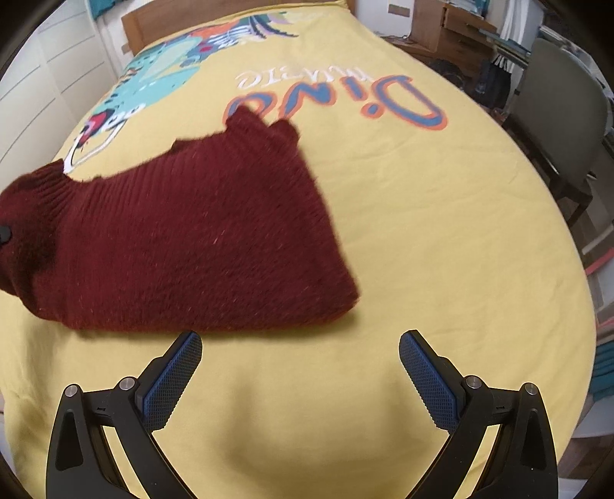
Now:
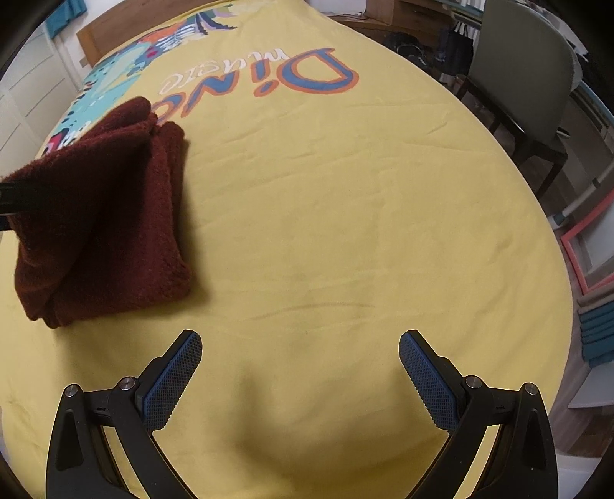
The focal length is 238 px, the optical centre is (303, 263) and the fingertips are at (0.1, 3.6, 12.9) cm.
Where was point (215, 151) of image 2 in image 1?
[343, 165]
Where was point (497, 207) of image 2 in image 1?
[553, 252]
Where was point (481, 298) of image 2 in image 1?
[543, 328]
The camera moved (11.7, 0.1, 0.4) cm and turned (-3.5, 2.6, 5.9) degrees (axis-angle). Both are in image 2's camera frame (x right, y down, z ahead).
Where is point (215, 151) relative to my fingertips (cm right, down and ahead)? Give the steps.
Match in image 1: (343, 165)
Lens distortion: too large to triangulate
Depth by eye ≈ 22.7 cm
Right of the camera ≈ -9.6 cm
Down from the camera ≈ -12.3 cm
From the fingertips = (right, down, depth) - fingertips = (-9.6, -12.3, 22.7) - (0.1, 3.6, 12.9) = (-9.7, -15.9, 9.8) cm
Between the fingers? no
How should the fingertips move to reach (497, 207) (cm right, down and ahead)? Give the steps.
Match in image 1: (553, 252)
Lens distortion: too large to triangulate
Depth by eye ≈ 19.1 cm
Right of the camera ≈ 21.4 cm
Down from the camera ≈ -6.2 cm
From the fingertips = (right, down, depth) - fingertips = (21.4, -6.2, 19.1) - (0.1, 3.6, 12.9) = (21.3, -9.8, 6.2) cm
Between the fingers? no
